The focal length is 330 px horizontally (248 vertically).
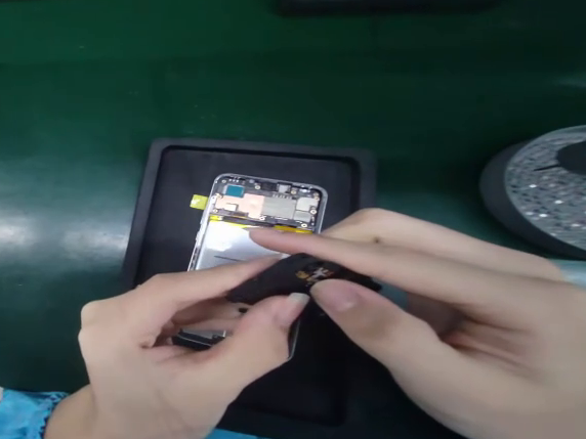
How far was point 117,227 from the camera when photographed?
0.815ft

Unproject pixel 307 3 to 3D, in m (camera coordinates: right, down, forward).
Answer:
(0.016, -0.252, 0.349)

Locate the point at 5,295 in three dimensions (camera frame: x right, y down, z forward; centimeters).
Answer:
(-19.9, 8.8, 20.4)

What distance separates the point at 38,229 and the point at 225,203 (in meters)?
0.152

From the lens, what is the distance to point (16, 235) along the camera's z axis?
0.708 feet

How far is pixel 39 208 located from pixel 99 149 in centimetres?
8.8

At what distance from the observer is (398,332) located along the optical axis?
0.154m

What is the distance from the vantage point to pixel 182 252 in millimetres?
250

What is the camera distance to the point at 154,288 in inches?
5.56

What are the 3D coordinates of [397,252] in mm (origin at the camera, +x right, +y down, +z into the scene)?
(34, 16, 175)

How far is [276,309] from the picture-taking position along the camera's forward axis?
0.526 ft

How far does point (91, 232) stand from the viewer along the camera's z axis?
9.45 inches

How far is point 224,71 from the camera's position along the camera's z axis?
0.316 m

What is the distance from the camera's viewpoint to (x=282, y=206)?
28.3cm
